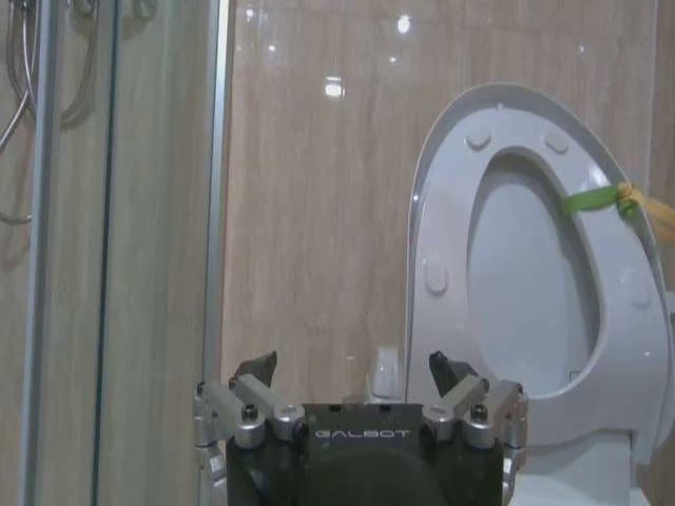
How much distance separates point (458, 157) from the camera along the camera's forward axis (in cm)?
59.9

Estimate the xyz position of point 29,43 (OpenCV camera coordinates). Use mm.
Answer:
(-775, -398, 843)

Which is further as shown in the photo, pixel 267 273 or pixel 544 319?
pixel 267 273

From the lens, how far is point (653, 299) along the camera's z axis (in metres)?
0.503

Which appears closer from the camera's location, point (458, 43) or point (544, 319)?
point (544, 319)

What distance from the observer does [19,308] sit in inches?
32.69

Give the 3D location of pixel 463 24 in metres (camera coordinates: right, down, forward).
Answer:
(0.329, -0.467, 0.906)

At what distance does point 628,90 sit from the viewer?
898 mm

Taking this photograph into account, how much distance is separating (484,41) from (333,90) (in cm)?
41.5

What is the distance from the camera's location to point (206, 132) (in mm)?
849

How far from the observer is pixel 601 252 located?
529mm

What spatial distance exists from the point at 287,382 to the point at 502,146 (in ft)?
2.083

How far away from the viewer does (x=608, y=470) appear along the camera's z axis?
0.506 metres

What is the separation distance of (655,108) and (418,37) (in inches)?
25.08

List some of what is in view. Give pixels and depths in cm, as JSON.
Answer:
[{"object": "lid", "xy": [527, 286], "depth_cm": 58.4}]

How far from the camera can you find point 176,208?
2.526 ft

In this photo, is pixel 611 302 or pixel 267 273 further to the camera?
pixel 267 273

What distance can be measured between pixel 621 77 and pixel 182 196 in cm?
114.6
